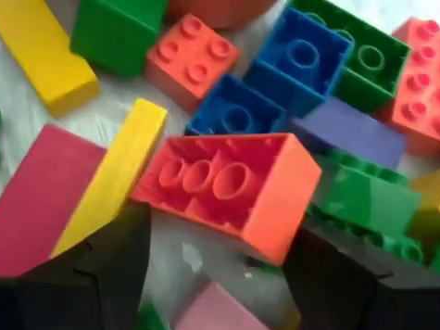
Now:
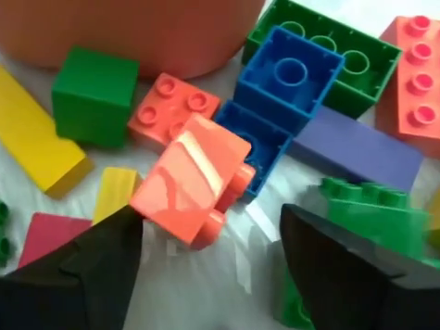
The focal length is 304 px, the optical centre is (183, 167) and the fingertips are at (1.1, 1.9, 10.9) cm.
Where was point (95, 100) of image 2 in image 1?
[124, 16]
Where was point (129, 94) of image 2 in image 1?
[158, 20]
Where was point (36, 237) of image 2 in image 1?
[40, 153]
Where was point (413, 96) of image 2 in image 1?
[411, 92]
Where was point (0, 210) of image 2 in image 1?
out of view
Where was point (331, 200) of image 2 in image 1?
[340, 166]
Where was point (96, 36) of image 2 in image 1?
out of view
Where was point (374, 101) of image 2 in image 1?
[390, 95]
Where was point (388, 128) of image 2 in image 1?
[386, 117]
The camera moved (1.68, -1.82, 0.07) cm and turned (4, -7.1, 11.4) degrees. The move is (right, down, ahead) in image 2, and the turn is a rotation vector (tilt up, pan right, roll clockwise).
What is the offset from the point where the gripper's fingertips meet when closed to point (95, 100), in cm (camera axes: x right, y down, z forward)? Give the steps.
Same point in image 1: (124, 16)
Lens distortion: small
Without the rotation = (124, 16) rotated by (-4, 7.1, -11.4) degrees = (138, 54)
Parallax in y = 54 − 100 = -46 px
Pixels from centre = 54 − 167 = -113 px
Depth = (focal length × move down − pixels from centre × move ahead) ÷ parallax = (304 × (-1.82) − (-113) × 0.07) ÷ (-46) = (-553.28 − (-7.91)) ÷ (-46) = -545.37 ÷ (-46) = 11.9 cm
Right of the camera = (x − centre x) × depth ÷ focal length = (95 − 183) × 11.9 ÷ 304 = -3.4 cm
Down from the camera = (y − centre y) × depth ÷ focal length = (100 − 167) × 11.9 ÷ 304 = -2.6 cm
Offset = (right, down, depth) − fingertips = (-3.4, -2.6, 11.9) − (1.1, 1.9, 10.9) = (-4.5, -4.5, 1.0) cm
Between the fingers? no
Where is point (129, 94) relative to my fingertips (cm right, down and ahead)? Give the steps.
Same point in image 1: (158, 20)
Lens distortion: small
Without the rotation = (158, 20) rotated by (-4, 7.1, -11.4) degrees = (170, 50)
Parallax in y = 50 − 94 = -44 px
Pixels from centre = 50 − 167 = -117 px
Depth = (focal length × move down − pixels from centre × move ahead) ÷ parallax = (304 × (-1.82) − (-117) × 0.07) ÷ (-44) = (-553.28 − (-8.19)) ÷ (-44) = -545.09 ÷ (-44) = 12.4 cm
Right of the camera = (x − centre x) × depth ÷ focal length = (129 − 183) × 12.4 ÷ 304 = -2.2 cm
Down from the camera = (y − centre y) × depth ÷ focal length = (94 − 167) × 12.4 ÷ 304 = -3.0 cm
Offset = (right, down, depth) − fingertips = (-2.2, -3.0, 12.4) − (1.1, 1.9, 10.9) = (-3.3, -4.9, 1.5) cm
Between the fingers? no
